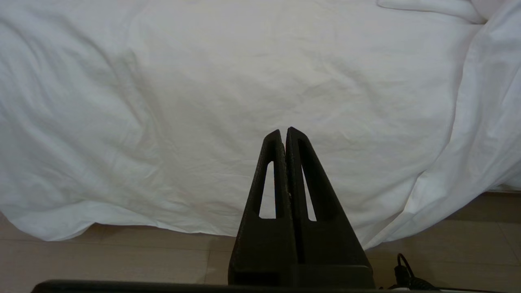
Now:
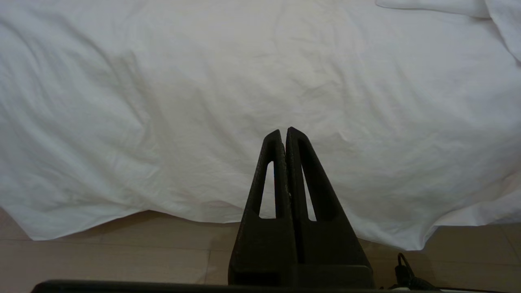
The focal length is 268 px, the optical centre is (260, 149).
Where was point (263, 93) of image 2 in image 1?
[263, 92]
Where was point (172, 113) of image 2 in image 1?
[172, 112]
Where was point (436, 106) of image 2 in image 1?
[436, 105]
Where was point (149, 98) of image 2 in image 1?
[149, 97]
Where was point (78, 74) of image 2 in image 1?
[77, 73]
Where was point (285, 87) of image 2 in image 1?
[285, 86]
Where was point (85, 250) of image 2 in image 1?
[83, 251]
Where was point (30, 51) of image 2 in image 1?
[29, 49]
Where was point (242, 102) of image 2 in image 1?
[242, 101]
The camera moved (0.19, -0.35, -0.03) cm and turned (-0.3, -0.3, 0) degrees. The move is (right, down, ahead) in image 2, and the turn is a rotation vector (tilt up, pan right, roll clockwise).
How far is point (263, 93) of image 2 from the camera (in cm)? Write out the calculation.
Match in image 1: (263, 92)
Lens distortion: small
With the camera's turn undone = (263, 92) rotated by (0.3, 0.3, 0) degrees = (264, 91)
Shift in y = 91 - 93 = -2 px, too small to triangulate
Depth by eye ≈ 38.0 cm
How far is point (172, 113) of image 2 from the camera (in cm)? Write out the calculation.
Match in image 1: (172, 112)
Lens distortion: small
With the camera's turn undone = (172, 112) rotated by (0.3, 0.3, 0) degrees = (173, 111)
Shift in y = 111 - 113 = -2 px, too small to triangulate
Depth by eye ≈ 40.4 cm
